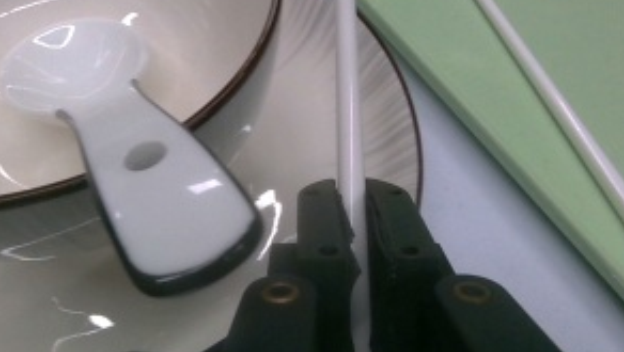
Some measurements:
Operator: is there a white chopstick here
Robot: yes
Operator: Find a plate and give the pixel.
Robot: (323,94)
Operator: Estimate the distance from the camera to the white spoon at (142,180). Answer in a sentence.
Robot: The white spoon at (142,180) appears at a camera distance of 6.1 cm.
